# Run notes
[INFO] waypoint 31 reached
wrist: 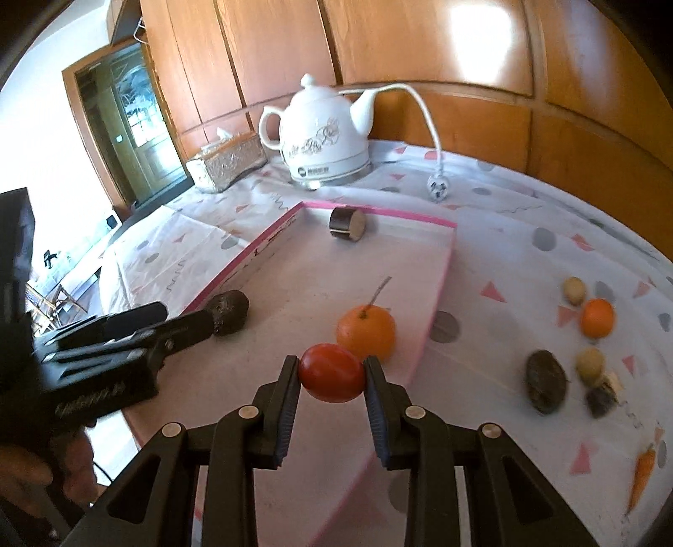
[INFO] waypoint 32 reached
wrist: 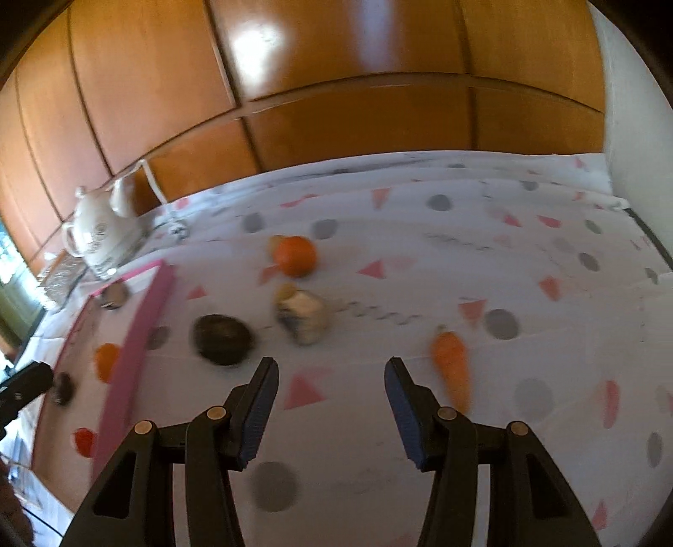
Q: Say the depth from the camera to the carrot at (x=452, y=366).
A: About 13.7cm.
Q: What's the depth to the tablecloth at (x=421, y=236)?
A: About 24.9cm.
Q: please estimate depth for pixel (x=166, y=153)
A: About 38.7cm.
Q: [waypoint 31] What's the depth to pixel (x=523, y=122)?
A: About 24.9cm.
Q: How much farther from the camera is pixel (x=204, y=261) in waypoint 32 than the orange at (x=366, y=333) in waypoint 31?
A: 13.7cm.
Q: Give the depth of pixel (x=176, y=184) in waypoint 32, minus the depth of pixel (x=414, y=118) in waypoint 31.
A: 6.4cm.
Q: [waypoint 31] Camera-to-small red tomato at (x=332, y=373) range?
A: About 10.3cm.
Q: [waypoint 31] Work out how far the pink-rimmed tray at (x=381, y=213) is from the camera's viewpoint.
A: About 26.3cm.
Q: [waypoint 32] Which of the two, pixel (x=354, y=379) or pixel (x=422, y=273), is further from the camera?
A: Pixel (x=422, y=273).
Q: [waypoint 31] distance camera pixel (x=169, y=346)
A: About 11.2cm.
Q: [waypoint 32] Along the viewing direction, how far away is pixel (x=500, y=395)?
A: About 12.6cm.
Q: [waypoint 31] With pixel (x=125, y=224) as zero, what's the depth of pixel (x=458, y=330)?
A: About -44.4cm.
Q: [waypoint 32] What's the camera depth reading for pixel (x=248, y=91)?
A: About 31.8cm.
